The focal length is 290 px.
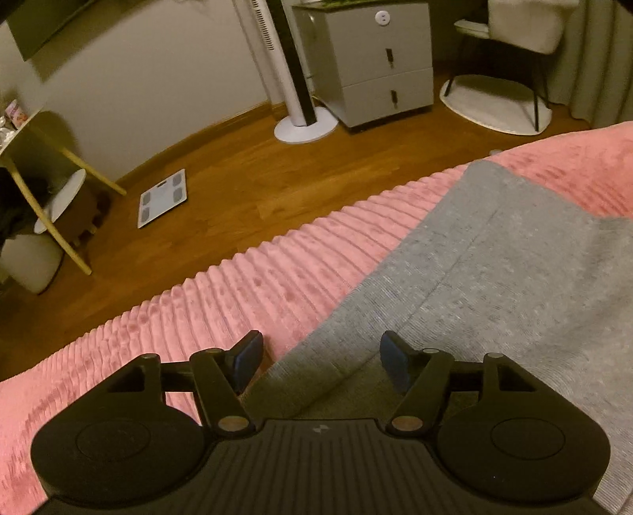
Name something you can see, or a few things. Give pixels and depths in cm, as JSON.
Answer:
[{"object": "pants", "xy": [494, 258], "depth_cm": 15.8}, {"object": "pink bedspread", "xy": [237, 293], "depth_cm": 18.8}, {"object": "wooden floor", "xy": [257, 197], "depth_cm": 102.3}, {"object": "scale", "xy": [163, 197], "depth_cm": 116.3}, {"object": "tower fan", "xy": [297, 79], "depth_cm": 100.7}]

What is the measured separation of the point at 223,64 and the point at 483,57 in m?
1.422

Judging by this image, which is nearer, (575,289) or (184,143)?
(575,289)

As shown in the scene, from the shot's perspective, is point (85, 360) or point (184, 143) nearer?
point (85, 360)

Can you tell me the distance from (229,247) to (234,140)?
668 millimetres

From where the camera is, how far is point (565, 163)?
0.657 feet

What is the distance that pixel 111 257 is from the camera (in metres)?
1.044

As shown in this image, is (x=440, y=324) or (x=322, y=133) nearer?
(x=440, y=324)

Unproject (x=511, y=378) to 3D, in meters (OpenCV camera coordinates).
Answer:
(0.056, 0.034, 0.071)

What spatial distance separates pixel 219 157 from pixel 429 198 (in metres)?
1.250

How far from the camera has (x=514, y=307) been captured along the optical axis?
138mm

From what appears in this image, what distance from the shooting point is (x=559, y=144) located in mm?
224

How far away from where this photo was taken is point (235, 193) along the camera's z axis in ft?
3.481

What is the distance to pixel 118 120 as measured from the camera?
100.5cm

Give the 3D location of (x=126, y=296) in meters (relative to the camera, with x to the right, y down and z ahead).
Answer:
(-0.745, 0.109, 0.916)

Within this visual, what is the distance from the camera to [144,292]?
906mm

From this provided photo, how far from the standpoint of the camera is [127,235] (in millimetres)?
1094

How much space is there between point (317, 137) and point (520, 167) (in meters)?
1.035
